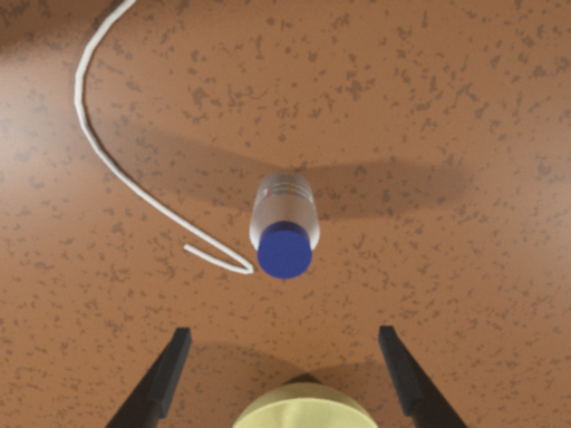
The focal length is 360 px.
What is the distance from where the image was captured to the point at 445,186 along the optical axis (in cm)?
27.8

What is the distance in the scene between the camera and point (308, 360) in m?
0.346

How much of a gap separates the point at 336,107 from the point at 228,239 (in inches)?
5.29

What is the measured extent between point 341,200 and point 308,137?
56 mm

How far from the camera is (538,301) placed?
320 millimetres

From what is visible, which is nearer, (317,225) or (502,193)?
(317,225)

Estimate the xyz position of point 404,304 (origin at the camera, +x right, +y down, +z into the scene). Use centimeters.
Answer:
(10.7, 8.2, 32.1)

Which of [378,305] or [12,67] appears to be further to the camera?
[378,305]

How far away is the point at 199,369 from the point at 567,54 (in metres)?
0.395

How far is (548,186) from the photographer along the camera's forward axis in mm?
278

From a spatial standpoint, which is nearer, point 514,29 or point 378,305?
point 514,29

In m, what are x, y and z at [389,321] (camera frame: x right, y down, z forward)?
(0.096, 0.099, 0.328)

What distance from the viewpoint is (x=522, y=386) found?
0.360 metres

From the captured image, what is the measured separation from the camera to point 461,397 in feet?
1.199

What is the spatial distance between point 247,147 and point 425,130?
0.433 ft

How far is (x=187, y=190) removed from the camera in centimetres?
27.9

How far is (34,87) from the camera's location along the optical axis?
24.9cm

